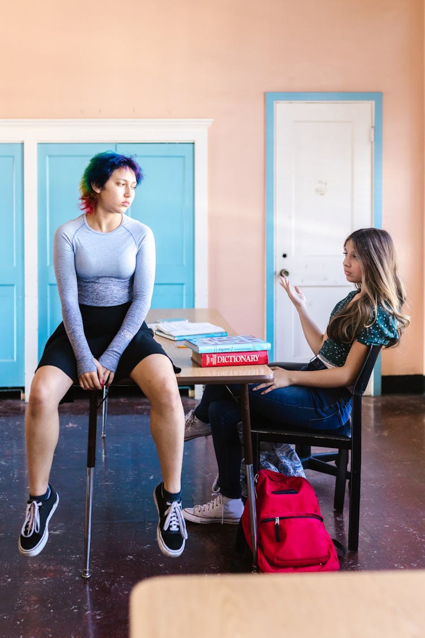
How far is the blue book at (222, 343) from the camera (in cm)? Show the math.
Edges: (187, 346), (268, 342)
Actual size ≈ 28.7 cm
Apparent size = √((268 - 187)² + (346 - 342)²) = 81 px
Focal length ≈ 640 px
Depth = focal length × actual size / apparent size = 640 × 28.7 / 81 = 226.8 cm
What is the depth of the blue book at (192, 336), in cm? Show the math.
Edges: (154, 333), (227, 335)
Actual size ≈ 31.0 cm
Apparent size = √((227 - 154)² + (335 - 333)²) = 73 px
Depth = focal length × actual size / apparent size = 640 × 31.0 / 73 = 271.8 cm
